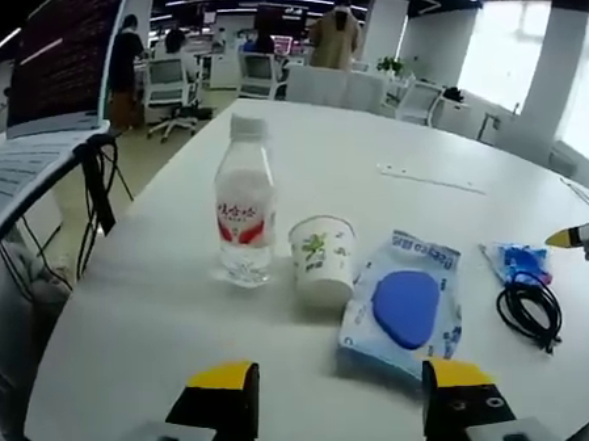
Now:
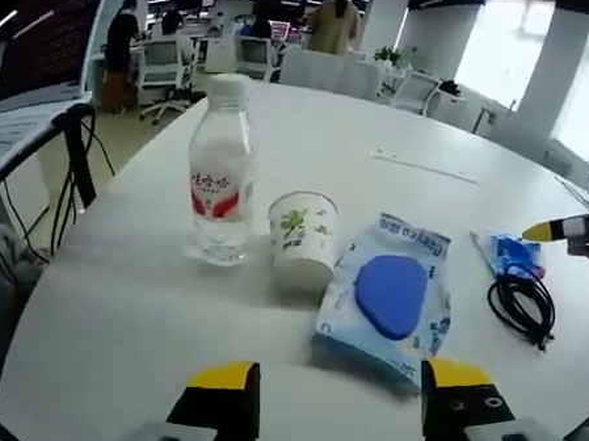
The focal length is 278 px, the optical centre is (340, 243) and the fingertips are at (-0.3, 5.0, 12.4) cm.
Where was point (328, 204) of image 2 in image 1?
[346, 226]
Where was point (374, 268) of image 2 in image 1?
[389, 283]
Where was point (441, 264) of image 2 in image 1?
[452, 277]
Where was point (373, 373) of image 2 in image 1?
[392, 381]
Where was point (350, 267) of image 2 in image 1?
[368, 283]
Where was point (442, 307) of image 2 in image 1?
[454, 317]
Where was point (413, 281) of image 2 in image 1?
[426, 294]
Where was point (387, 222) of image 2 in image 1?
[400, 239]
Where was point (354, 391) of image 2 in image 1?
[374, 399]
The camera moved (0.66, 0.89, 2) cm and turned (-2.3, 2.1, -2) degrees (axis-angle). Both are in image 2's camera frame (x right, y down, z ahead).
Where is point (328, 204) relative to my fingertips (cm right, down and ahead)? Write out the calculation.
Same point in image 1: (346, 226)
Lens distortion: small
Without the rotation = (346, 226) rotated by (2.3, -2.1, 2) degrees = (337, 215)
Parallax in y = 215 − 204 = 11 px
Pixels from centre = 215 − 243 = -28 px
Depth = (focal length × move down − pixels from centre × move ahead) / parallax = (278 × 0.89 − (-28) × 2) / 11 = (247.42 − (-56)) / 11 = 303.42 / 11 = 27.6 cm
Right of the camera = (x − centre x) × depth / focal length = (328 − 340) × 27.6 / 278 = -1.2 cm
Down from the camera = (y − centre y) × depth / focal length = (204 − 243) × 27.6 / 278 = -3.9 cm
Offset = (right, down, depth) − fingertips = (-1.2, -3.9, 27.6) − (-0.3, 5.0, 12.4) = (-0.9, -8.9, 15.2) cm
Is that point where the fingertips would close? no
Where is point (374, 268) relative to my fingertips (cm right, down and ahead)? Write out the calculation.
Same point in image 1: (389, 283)
Lens distortion: small
Without the rotation = (389, 283) rotated by (2.3, -2.1, 2) degrees = (377, 273)
Parallax in y = 273 − 268 = 5 px, too small to triangulate
Depth ≈ 28.8 cm
Right of the camera = (x − centre x) × depth / focal length = (374 − 340) × 28.8 / 278 = 3.5 cm
Down from the camera = (y − centre y) × depth / focal length = (268 − 243) × 28.8 / 278 = 2.6 cm
Offset = (right, down, depth) − fingertips = (3.5, 2.6, 28.8) − (-0.3, 5.0, 12.4) = (3.8, -2.4, 16.4) cm
Is that point where the fingertips would close? no
